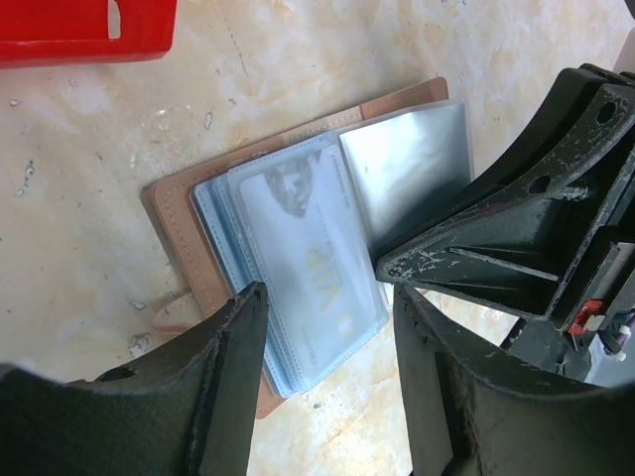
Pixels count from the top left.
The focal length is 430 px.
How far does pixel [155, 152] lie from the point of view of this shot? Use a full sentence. The z-distance from the camera to pixel [155, 152] is 15.1 centimetres.
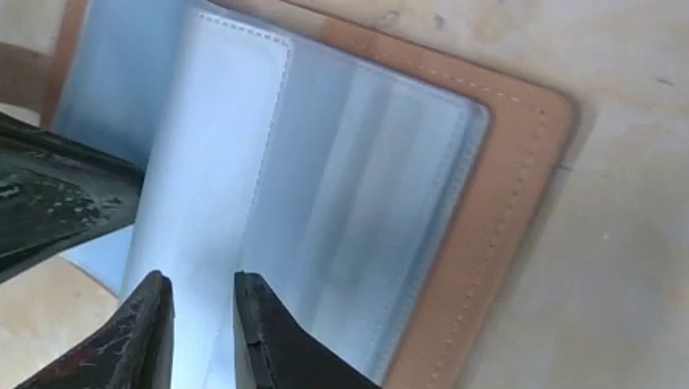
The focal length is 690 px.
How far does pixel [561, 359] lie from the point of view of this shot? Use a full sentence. The z-distance from the camera to pixel [561, 359] is 14.5 centimetres.
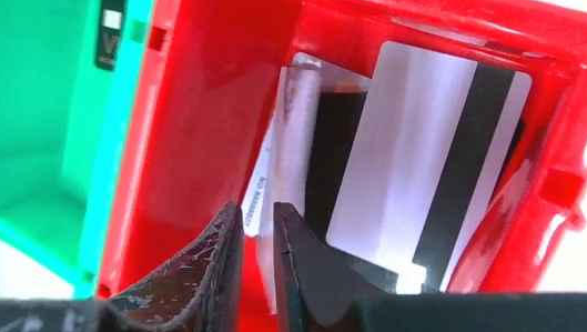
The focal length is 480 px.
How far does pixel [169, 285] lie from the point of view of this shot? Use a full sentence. The z-distance from the camera to pixel [169, 285] is 8.2 centimetres.
